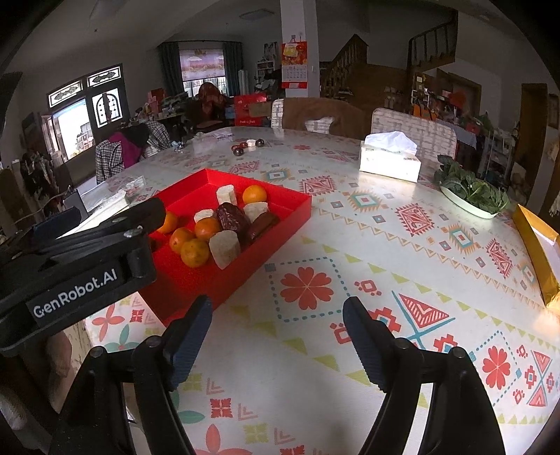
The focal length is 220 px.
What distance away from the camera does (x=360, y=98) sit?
2.801m

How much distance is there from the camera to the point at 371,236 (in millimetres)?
260

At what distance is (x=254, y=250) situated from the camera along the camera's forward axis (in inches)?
8.32

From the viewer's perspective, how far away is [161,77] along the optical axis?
338.9cm

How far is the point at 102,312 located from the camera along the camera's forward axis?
18.1 centimetres

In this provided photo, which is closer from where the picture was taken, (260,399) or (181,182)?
(260,399)

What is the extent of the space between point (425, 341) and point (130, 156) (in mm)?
1262

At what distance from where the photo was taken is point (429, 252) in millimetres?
229

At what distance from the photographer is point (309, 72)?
76.48 inches

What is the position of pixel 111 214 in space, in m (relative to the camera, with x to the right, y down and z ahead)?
(-0.343, -0.056, 0.346)

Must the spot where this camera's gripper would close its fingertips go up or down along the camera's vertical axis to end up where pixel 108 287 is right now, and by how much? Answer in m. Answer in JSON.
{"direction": "up", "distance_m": 0.023}

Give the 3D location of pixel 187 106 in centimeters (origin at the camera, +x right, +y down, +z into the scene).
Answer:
(-142.8, -216.0, 272.7)

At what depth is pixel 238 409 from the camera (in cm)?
12.1

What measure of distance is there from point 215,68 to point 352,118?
586.3 cm

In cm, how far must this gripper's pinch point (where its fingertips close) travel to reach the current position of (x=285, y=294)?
7.4

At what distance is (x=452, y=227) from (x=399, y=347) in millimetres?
318

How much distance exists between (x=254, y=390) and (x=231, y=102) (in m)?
3.951

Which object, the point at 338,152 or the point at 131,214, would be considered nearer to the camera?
the point at 131,214

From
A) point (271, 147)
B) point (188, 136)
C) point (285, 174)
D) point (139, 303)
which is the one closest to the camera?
point (139, 303)

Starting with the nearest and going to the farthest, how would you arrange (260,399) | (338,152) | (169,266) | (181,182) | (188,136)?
(260,399) < (169,266) < (181,182) < (338,152) < (188,136)

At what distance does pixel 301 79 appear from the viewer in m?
1.998

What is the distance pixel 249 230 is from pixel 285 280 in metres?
0.075

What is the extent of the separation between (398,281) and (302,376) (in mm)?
140

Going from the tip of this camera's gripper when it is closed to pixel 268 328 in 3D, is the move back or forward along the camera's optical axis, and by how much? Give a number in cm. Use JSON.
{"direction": "forward", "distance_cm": 4.6}

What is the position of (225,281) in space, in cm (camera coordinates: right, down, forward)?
(-4.6, 3.6, 18.8)

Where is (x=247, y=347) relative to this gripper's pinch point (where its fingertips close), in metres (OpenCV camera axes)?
(-0.025, 0.051, 0.033)
